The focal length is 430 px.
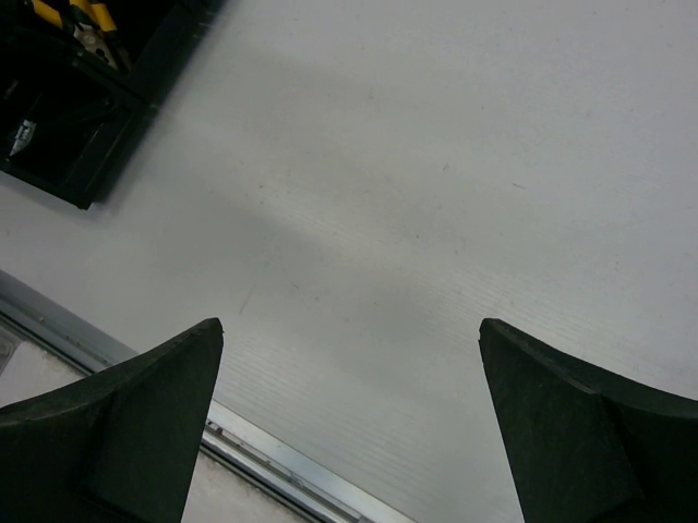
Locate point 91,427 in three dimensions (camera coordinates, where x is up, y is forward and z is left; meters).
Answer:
(-0.029, 0.076, 0.047)

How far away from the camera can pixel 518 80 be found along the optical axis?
377 mm

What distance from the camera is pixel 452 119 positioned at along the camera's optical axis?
0.380 m

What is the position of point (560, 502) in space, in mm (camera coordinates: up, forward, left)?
(-52, 92, -45)

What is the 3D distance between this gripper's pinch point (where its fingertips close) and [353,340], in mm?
203

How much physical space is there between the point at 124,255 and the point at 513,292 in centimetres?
35.4

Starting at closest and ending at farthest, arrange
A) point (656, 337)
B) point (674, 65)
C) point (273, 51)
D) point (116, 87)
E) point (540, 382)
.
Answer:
point (540, 382) < point (656, 337) < point (674, 65) < point (116, 87) < point (273, 51)

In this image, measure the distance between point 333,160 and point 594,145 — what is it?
0.727ft

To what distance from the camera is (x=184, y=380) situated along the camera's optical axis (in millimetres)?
117

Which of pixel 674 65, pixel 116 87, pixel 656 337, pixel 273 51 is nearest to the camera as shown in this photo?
pixel 656 337

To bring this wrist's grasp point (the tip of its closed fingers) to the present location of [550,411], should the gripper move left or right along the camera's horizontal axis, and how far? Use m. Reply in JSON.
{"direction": "right", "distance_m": 0.046}

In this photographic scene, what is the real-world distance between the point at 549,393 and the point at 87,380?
0.337 ft

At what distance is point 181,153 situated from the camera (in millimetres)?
427

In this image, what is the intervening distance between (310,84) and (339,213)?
0.140m

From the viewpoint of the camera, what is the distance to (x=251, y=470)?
340mm

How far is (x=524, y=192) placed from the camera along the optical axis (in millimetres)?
351

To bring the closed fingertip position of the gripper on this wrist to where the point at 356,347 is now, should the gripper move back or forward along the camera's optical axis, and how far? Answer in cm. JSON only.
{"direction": "forward", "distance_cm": 19.8}

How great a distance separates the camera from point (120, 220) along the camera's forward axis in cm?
42.1

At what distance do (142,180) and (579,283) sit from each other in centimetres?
41.1

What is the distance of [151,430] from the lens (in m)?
0.097

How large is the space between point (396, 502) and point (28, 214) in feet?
1.495

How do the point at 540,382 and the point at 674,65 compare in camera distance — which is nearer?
the point at 540,382

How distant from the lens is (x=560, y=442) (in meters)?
0.092

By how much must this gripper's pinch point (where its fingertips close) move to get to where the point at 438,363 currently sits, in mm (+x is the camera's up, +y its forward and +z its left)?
(-53, 182, -67)

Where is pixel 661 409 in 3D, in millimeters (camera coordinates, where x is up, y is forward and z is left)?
(-24, 69, -50)

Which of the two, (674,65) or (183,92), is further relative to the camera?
(183,92)
